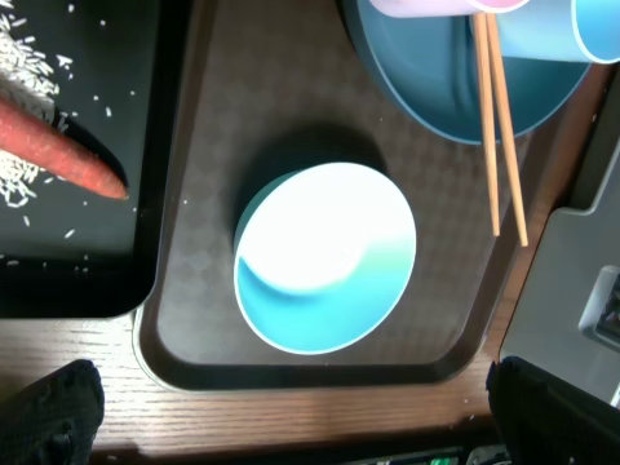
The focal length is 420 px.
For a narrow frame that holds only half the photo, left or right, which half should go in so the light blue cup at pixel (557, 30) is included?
right
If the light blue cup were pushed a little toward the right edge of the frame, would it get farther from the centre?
yes
